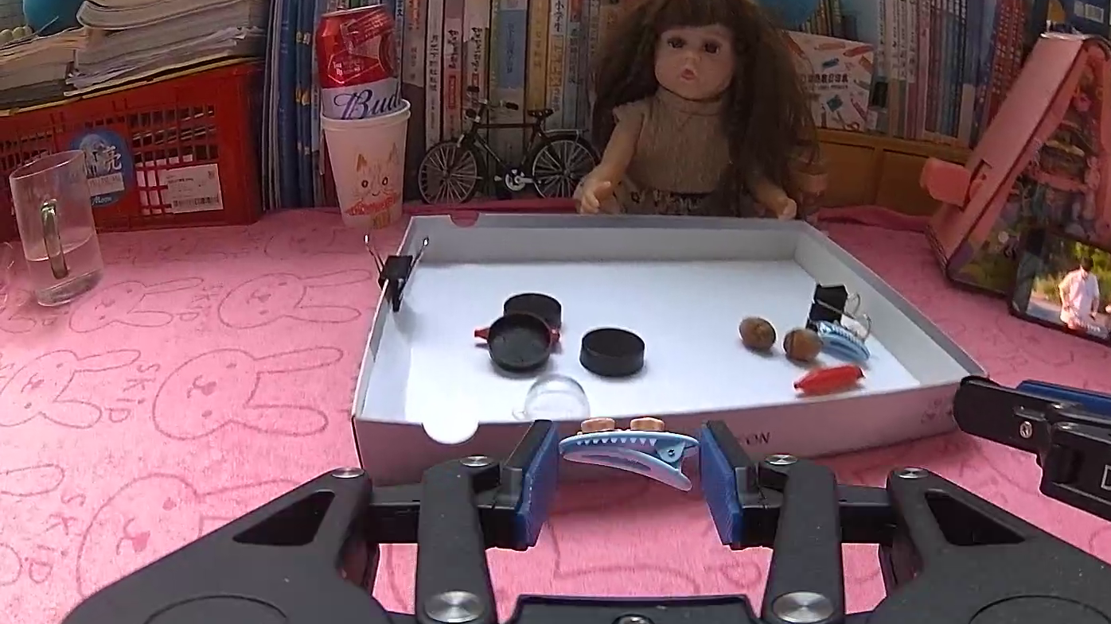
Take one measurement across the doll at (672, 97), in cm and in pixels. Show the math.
Physical size ≈ 18.2 cm
Endpoints: (594, 96), (808, 101)
Apparent size = √((808 - 594)² + (101 - 96)²) = 214 px
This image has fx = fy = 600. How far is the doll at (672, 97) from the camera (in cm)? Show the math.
Depth = focal length · physical size / apparent size = 600 · 18.2 / 214 = 51.0 cm
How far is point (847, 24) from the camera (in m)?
0.596
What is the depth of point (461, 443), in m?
0.208
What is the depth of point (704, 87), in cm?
45.2
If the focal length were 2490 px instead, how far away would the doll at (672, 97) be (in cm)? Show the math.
Depth = focal length · physical size / apparent size = 2490 · 18.2 / 214 = 211.8 cm
